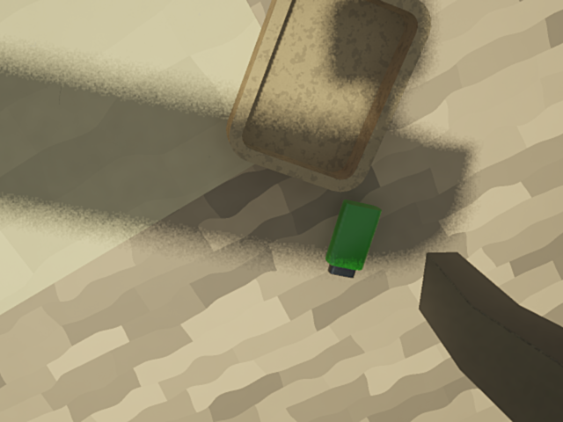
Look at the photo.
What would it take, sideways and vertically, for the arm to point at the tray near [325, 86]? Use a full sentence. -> The planar move that aligns the end effector with the tray near [325, 86] is 0.066 m right and 0.012 m up.
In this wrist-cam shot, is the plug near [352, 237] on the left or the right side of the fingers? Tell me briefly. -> Measured against the claw, the plug near [352, 237] lies right.
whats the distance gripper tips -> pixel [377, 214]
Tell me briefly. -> Pixel [377, 214] sits 0.214 m from the gripper's fingertips.
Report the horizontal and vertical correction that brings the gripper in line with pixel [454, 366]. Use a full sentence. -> Before approaching pixel [454, 366], the arm must first move 0.160 m right and 0.163 m down.
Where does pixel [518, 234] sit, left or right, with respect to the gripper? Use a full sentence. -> For alignment with pixel [518, 234], the direction of travel is right.
